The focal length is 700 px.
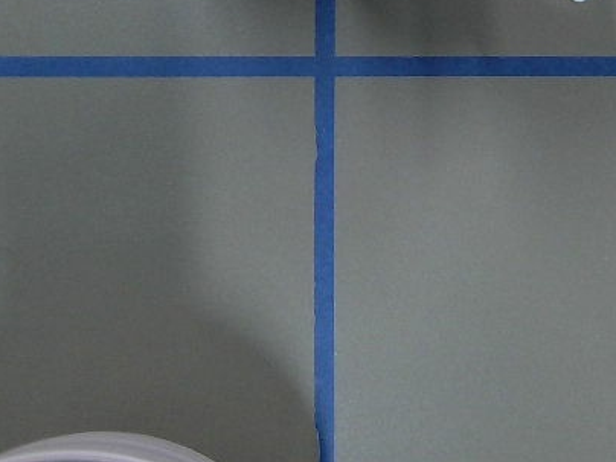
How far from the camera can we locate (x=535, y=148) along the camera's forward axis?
35.2cm

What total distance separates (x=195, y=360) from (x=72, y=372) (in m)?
0.062

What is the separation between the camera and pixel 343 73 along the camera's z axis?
1.137 feet

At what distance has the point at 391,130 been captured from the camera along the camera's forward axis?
350mm

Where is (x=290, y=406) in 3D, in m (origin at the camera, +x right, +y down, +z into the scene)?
(-0.009, 0.088, 0.363)

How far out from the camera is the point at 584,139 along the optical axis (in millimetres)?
352

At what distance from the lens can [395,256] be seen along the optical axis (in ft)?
1.169

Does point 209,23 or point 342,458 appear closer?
point 209,23

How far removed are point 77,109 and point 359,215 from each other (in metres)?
0.150

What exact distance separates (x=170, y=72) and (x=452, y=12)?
0.470ft

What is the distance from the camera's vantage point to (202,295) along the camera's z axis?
35.6cm

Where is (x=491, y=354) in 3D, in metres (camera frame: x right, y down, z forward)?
(0.093, 0.062, 0.362)

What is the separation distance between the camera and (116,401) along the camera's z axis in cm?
36.1

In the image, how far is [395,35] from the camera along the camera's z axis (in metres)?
0.345

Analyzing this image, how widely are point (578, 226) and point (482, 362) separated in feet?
0.276

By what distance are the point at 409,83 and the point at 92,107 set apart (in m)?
0.158

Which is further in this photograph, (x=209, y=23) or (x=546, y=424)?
(x=546, y=424)

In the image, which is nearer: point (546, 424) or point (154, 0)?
point (154, 0)

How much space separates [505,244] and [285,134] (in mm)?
124

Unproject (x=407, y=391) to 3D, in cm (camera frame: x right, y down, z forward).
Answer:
(5.1, 8.1, 36.3)

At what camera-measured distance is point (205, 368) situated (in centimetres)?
36.0
